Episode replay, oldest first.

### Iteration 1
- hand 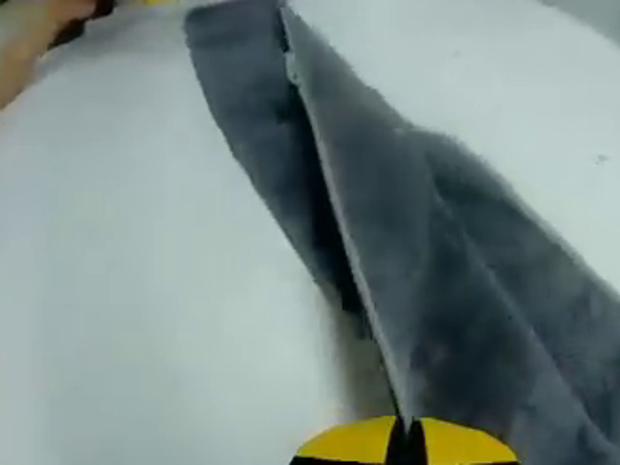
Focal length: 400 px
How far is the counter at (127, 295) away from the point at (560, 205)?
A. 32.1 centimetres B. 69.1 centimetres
A
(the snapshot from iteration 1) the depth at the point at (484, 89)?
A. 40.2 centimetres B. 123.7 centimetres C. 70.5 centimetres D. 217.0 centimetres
A

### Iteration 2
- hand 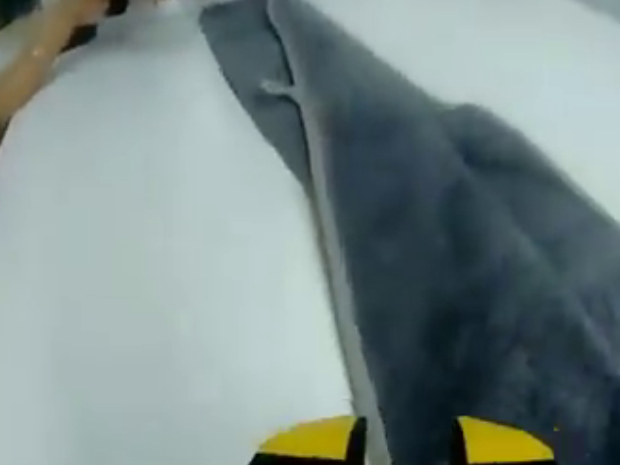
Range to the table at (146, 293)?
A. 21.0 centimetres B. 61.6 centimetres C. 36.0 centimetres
A
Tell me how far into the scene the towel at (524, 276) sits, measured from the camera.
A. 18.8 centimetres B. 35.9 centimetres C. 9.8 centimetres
A

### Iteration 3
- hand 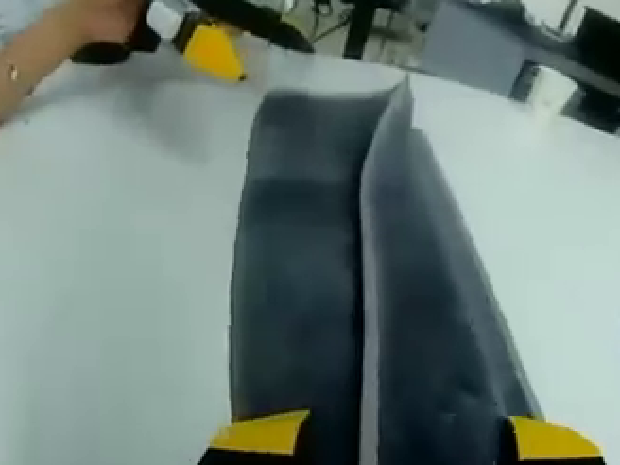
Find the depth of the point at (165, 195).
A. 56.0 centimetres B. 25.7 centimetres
B
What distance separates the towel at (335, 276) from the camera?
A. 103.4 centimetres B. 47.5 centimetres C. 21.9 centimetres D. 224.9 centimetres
C

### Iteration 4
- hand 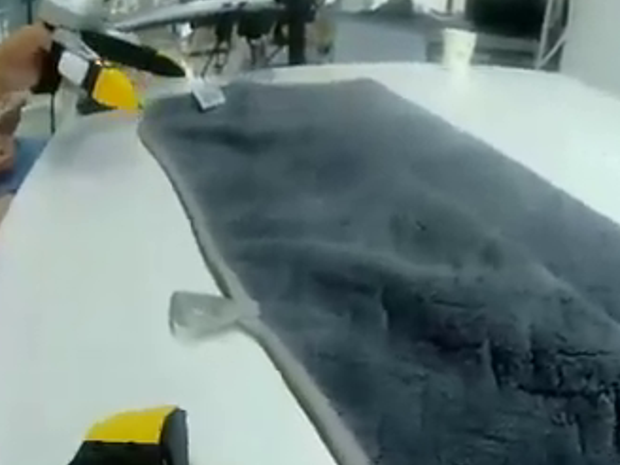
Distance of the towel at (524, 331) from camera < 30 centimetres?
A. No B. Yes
B
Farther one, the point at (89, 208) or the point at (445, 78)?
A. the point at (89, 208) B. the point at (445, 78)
B

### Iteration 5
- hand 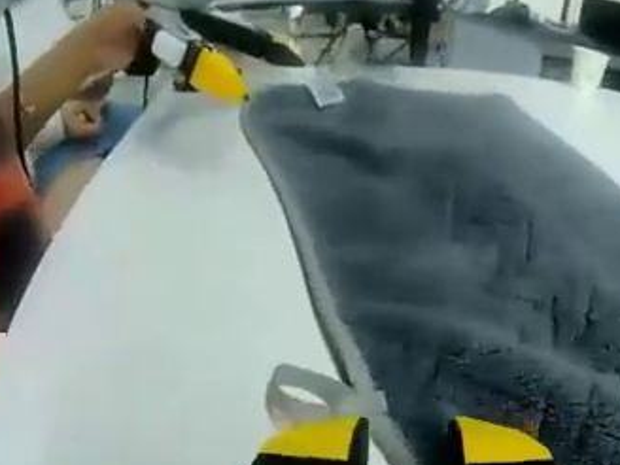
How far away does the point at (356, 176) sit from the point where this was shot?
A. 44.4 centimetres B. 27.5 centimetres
B

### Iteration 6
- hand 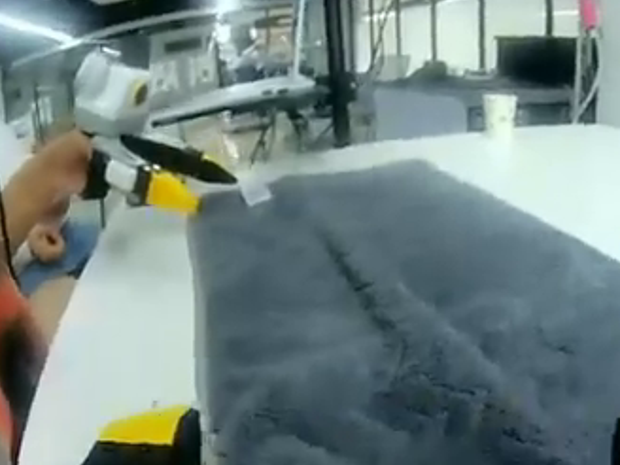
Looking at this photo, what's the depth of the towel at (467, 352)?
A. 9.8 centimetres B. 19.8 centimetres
B
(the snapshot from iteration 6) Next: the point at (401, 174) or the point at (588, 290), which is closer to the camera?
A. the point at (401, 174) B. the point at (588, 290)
B
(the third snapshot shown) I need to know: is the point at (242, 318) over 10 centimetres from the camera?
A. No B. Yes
B
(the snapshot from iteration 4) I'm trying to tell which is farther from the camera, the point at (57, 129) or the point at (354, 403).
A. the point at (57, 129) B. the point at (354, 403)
A
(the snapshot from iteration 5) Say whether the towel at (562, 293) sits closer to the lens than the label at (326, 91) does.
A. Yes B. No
A
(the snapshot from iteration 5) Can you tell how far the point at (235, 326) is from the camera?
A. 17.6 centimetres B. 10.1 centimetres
A
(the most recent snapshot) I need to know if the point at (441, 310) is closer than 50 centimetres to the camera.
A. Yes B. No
A
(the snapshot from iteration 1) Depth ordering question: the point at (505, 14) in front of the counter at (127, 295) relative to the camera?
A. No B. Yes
A
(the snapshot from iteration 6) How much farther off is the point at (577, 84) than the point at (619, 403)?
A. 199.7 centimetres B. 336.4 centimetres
A
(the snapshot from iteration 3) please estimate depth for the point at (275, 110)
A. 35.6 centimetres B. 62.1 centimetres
A
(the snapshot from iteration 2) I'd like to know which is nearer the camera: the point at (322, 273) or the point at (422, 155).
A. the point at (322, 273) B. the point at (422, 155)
A
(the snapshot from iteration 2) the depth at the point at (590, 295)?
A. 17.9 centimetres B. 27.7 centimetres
A
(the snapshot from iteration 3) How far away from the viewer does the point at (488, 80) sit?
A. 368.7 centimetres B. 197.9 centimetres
B
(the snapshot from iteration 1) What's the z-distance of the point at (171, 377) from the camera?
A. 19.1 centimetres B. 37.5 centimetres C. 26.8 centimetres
A
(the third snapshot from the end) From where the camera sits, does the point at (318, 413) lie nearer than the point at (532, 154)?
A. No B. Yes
B
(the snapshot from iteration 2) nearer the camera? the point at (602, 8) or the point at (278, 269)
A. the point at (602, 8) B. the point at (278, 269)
B
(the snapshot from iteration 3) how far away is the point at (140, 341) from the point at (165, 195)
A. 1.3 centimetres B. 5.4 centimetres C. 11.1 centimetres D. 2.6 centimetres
C
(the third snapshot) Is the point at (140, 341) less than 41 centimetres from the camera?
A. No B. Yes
B
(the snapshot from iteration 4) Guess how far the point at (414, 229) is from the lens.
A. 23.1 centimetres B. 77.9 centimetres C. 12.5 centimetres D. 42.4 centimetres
A
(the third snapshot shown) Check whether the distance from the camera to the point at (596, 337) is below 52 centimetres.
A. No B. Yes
B
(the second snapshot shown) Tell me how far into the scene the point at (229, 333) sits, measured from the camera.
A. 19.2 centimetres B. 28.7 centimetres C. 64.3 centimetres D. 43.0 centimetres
A
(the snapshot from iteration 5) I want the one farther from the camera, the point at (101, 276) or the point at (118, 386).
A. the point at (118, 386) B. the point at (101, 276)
B
